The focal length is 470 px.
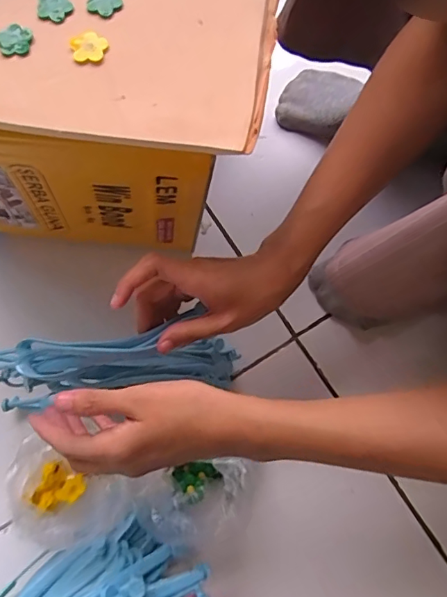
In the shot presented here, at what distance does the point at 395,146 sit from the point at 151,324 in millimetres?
216

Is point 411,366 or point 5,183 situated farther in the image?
point 411,366

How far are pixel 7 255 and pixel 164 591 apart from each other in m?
0.346

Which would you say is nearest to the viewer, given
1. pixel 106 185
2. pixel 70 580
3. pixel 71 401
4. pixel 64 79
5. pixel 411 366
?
pixel 64 79

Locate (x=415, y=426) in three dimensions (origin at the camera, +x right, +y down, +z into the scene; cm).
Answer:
(10.2, 6.6, 29.1)

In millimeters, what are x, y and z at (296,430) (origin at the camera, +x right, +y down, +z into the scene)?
(39, 72, 296)

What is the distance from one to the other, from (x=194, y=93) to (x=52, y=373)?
0.239 m

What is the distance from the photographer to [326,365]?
20.18 inches

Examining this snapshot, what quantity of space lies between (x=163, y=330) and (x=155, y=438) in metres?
0.085

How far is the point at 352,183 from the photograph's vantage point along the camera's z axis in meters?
0.353

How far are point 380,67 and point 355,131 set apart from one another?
4.6 centimetres

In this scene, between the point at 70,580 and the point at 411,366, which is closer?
the point at 70,580

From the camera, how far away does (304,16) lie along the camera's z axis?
392 millimetres

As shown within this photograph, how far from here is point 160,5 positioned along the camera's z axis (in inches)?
11.35

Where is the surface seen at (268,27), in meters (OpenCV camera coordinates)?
(0.028, -0.177, 0.293)

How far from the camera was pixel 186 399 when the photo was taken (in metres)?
0.303

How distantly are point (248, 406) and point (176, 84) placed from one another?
20.1 centimetres

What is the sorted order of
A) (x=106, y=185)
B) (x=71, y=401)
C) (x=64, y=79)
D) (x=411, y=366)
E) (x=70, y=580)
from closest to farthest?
(x=64, y=79) < (x=71, y=401) < (x=106, y=185) < (x=70, y=580) < (x=411, y=366)

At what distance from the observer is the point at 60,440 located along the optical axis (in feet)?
1.052

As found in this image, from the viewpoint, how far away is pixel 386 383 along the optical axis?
0.510 m

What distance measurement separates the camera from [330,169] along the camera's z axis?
355 millimetres

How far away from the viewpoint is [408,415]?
0.297 m

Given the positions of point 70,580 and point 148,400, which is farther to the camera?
point 70,580
